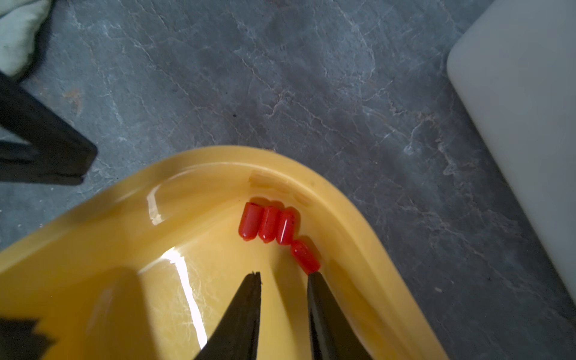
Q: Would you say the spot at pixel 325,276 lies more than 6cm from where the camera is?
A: Yes
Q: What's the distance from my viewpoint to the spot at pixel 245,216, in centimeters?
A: 10.6
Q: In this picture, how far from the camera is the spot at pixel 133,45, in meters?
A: 0.141
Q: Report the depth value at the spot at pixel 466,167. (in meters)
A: 0.118
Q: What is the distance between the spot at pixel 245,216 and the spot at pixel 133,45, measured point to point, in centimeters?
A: 13.9
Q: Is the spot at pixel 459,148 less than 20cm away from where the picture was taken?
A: Yes
